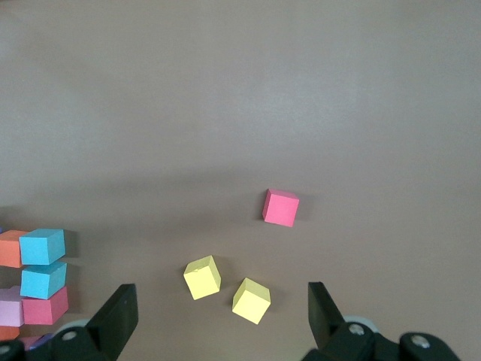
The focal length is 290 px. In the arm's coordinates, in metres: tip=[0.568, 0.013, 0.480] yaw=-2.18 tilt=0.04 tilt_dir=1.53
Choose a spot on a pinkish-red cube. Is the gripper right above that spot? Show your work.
Pinkish-red cube: at (281, 204)
Going straight down, the gripper lands at: (242, 178)
Gap right in the image ≈ 0.079 m
Gap up in the image ≈ -0.047 m
Image right, in the arm's axes = (cos(yaw), sin(yaw)) = (cos(-2.18), sin(-2.18)) = (-0.572, -0.820)
Image up, in the arm's axes = (-sin(yaw), cos(yaw)) = (0.820, -0.572)
Move = gap right * image right + gap up * image up = 0.079 * (-0.572, -0.820) + (-0.047) * (0.820, -0.572) = (-0.084, -0.038) m
Target = tip + move = (0.568, 0.013) + (-0.084, -0.038) = (0.484, -0.025) m
Distance to move = sqrt((-0.084)^2 + (-0.038)^2) = 0.092 m
Lined up (within 0.02 m)? 0.092 >= 0.02, so no
